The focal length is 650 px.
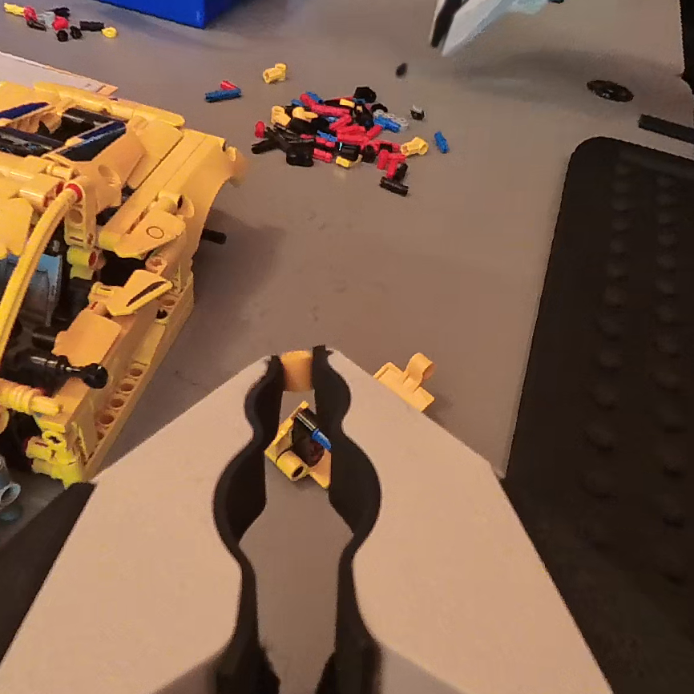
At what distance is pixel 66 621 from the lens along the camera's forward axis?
0.225 ft

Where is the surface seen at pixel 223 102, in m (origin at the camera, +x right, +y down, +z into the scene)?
(-0.078, -0.148, 0.417)

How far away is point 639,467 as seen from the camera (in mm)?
225

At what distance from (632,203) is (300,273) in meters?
0.187

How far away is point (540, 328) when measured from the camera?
0.289 metres

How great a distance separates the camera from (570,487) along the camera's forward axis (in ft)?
0.705

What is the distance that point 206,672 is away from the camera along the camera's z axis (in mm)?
64

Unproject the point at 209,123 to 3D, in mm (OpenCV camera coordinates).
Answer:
(-83, -128, 394)

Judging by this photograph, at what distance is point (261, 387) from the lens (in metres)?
0.118

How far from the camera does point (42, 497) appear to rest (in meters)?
0.197

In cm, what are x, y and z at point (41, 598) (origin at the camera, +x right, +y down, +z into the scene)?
(-3.6, 3.0, 7.1)

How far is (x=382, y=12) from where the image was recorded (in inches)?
22.73

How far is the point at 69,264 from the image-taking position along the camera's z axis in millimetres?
227
